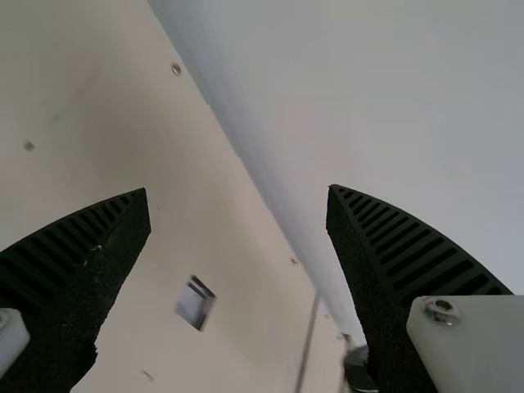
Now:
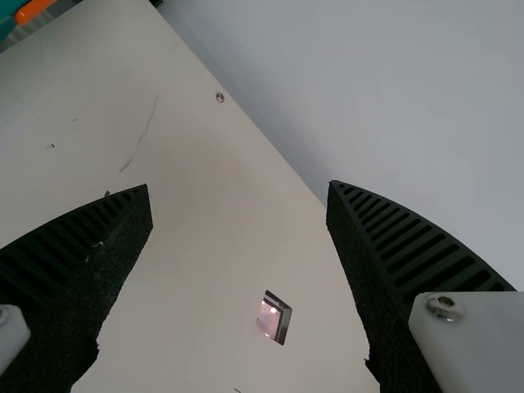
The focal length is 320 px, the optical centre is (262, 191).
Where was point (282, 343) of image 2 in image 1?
[199, 329]
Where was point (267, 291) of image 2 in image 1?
[194, 277]
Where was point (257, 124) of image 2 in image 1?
[210, 105]
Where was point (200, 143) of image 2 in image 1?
[146, 113]
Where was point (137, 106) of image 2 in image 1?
[81, 59]
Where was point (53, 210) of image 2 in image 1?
out of view
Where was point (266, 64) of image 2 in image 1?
[230, 46]
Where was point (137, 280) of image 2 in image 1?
hidden
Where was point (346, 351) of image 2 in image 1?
[262, 342]
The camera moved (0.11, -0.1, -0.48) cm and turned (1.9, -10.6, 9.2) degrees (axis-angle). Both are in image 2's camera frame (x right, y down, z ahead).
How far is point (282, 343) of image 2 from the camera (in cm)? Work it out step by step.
Match in image 1: (199, 329)
Lens distortion: small
With the camera's turn undone = (199, 329) rotated by (-1.9, 10.6, -9.2) degrees = (282, 344)
Shift in y = 344 − 343 = 1 px, too small to triangulate
Depth by eye ≈ 43.3 cm
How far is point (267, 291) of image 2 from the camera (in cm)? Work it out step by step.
Match in image 1: (194, 277)
Lens distortion: small
With the camera's turn undone = (194, 277) rotated by (-1.9, 10.6, -9.2) degrees = (269, 292)
Shift in x = 269 − 267 = 2 px, too small to triangulate
Depth by eye ≈ 43.3 cm
